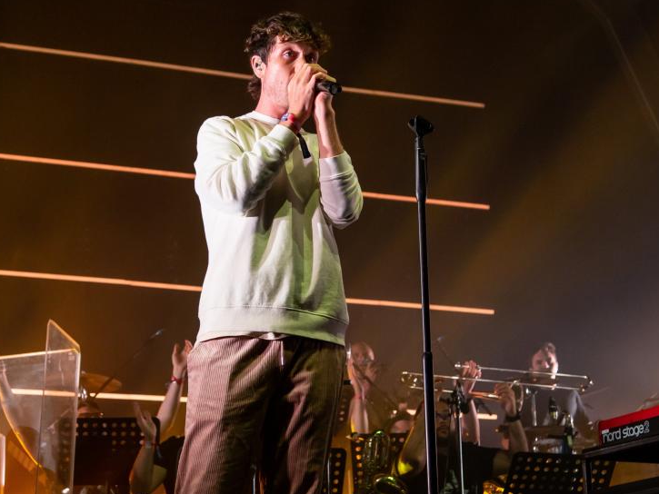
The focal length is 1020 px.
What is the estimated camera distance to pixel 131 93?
6.85 meters

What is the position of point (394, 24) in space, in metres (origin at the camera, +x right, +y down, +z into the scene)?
(0.46, -1.58, 7.20)

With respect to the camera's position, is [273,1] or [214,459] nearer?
[214,459]

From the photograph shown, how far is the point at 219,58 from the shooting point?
7105 mm

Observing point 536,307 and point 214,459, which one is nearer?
point 214,459

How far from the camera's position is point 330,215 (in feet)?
7.61

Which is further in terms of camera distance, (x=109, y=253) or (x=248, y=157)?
(x=109, y=253)

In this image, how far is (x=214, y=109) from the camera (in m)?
7.03

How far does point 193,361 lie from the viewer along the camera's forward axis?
2.19 meters

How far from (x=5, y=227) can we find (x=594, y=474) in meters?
3.88

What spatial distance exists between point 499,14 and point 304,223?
533 centimetres

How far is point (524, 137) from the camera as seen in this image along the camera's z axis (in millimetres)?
7500

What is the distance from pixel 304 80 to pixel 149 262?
4.65m

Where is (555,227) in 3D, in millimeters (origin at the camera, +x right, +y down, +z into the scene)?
(1636, -142, 7405)

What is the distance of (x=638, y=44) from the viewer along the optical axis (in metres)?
6.84

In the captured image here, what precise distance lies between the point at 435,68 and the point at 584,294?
6.41 ft

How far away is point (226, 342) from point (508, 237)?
18.4 feet

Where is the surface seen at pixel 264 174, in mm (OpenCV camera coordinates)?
(-136, -152, 2133)

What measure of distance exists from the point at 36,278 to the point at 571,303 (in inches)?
147

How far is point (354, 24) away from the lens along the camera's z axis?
23.4ft

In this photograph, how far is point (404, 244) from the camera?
289 inches
